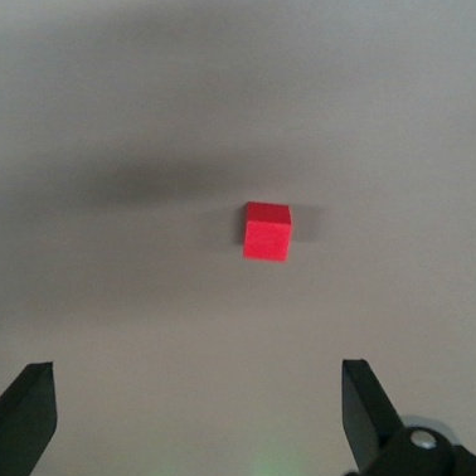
* **end effector advance needed to reach the red cube (inches):** 9
* **left or right from the fingertips to the red cube:** right
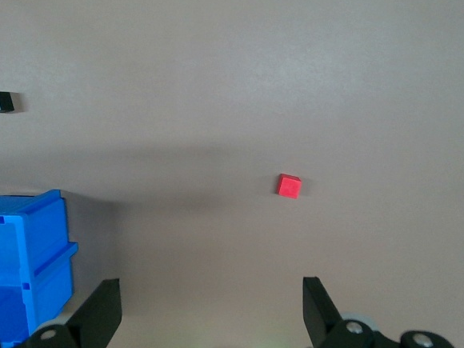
* **end effector advance needed to reach the red cube (inches):** 16
* **left or right from the fingertips to the red cube:** right
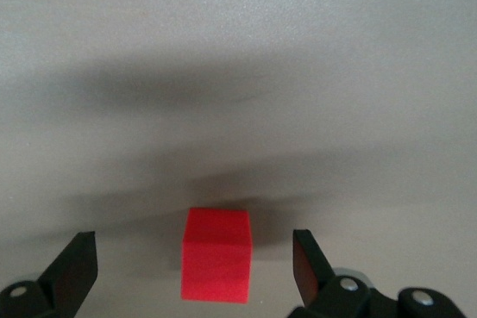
* **left or right from the fingertips to the red cube:** right
